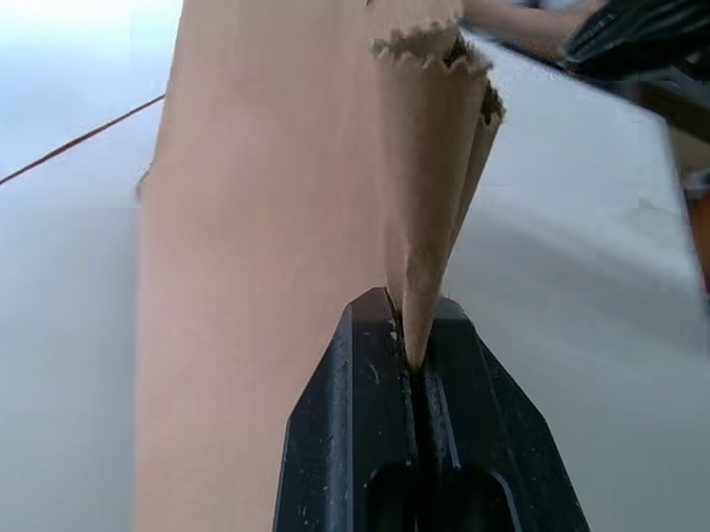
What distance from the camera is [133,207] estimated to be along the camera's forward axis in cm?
25.0

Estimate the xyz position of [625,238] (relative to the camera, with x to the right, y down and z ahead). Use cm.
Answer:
(19.9, -2.0, 38.6)

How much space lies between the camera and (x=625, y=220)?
40.8cm

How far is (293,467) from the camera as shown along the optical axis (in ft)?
0.192

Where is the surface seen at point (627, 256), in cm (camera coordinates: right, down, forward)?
(19.1, -0.7, 36.9)

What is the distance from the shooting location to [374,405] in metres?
0.061

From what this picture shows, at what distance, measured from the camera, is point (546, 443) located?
0.062m

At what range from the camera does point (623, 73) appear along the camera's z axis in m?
0.199

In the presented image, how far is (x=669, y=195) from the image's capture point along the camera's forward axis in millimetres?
472

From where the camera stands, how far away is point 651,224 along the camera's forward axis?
1.373 ft

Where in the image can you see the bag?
(261, 217)

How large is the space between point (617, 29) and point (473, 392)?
18.8cm

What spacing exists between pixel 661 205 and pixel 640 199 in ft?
0.073
